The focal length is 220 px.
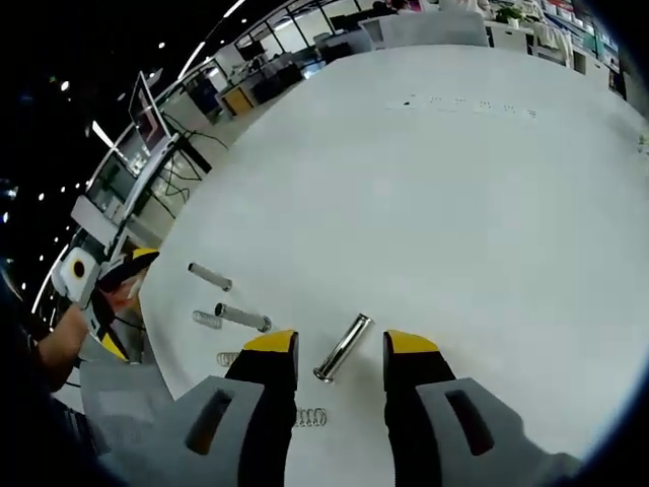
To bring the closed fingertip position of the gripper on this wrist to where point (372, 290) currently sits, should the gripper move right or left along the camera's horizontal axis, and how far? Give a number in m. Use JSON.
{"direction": "right", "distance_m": 0.027}

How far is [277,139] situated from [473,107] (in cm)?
37.7

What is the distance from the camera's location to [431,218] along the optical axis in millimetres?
176

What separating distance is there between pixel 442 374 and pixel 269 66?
5343 mm

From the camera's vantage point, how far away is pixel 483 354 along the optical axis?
10.4 cm

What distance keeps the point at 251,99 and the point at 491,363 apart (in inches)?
203.04

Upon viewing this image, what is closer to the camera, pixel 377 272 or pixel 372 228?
pixel 377 272

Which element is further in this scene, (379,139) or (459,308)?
(379,139)

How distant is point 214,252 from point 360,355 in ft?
0.849

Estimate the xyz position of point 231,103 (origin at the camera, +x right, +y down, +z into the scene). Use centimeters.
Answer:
(-226.8, -301.3, 368.3)

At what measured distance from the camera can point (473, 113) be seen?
0.734 ft

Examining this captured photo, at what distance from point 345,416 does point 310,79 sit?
908 millimetres

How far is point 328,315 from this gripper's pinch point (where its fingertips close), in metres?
0.046

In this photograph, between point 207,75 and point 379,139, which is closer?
point 379,139

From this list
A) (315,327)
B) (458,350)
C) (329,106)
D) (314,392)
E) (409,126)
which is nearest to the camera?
(458,350)

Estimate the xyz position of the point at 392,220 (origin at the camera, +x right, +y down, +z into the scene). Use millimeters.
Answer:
(54, -17, 192)

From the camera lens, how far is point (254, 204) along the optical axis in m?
0.306

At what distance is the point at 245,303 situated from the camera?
0.213 m

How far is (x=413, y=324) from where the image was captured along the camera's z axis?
0.139 meters

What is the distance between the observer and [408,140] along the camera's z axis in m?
0.242

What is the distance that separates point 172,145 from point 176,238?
0.263 meters

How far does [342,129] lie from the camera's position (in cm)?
31.9

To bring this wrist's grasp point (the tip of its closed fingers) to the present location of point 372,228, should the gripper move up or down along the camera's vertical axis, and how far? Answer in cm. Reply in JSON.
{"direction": "up", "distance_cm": 7.2}

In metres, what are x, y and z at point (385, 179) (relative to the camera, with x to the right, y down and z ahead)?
(0.056, -0.066, 0.222)

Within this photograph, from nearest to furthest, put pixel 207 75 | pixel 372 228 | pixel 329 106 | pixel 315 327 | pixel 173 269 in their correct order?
pixel 315 327, pixel 372 228, pixel 173 269, pixel 329 106, pixel 207 75

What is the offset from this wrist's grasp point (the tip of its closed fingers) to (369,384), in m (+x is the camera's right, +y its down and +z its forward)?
(0.022, 0.042, 0.002)

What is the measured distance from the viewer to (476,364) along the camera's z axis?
0.338ft
